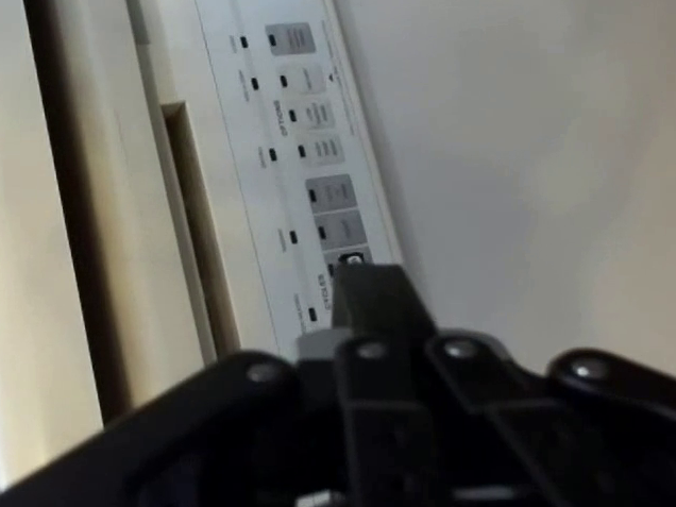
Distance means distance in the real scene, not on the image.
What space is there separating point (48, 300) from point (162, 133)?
10.5 centimetres

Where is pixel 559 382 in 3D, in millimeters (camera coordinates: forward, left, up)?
(127, -33, -20)

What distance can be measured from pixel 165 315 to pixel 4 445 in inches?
3.14

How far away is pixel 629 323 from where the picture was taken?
0.494m

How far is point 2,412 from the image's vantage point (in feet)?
0.851

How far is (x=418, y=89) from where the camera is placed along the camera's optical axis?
0.441 metres

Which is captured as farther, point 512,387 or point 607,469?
point 512,387

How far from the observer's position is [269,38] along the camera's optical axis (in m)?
0.380

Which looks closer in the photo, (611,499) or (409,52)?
(611,499)

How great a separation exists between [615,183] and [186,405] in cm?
45.9

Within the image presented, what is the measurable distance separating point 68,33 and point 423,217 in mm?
201

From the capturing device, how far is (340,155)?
382 mm

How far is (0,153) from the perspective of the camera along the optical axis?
0.895 ft

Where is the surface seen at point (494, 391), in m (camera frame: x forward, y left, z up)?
(0.119, -0.022, -0.020)

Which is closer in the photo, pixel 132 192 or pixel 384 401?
pixel 384 401

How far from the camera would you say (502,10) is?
502mm

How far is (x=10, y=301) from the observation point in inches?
10.44
